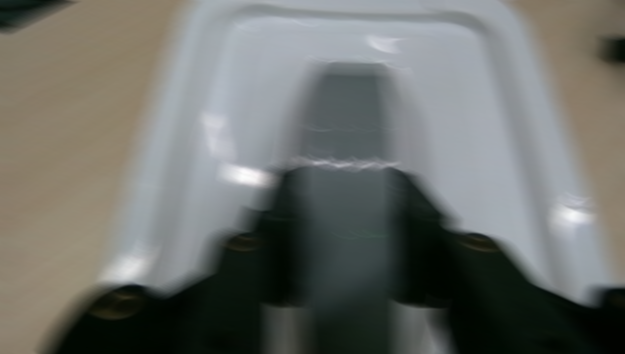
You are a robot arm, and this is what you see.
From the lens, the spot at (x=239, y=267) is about 6.3 cm away.
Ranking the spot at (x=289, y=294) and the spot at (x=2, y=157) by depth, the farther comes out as the spot at (x=2, y=157).
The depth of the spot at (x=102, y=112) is 28.5 cm.
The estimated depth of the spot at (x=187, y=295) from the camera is 6.8 cm.
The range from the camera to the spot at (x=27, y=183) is 25.9 cm.
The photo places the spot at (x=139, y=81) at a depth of 29.8 cm.
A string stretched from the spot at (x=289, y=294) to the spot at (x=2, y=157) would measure 32.1 cm.
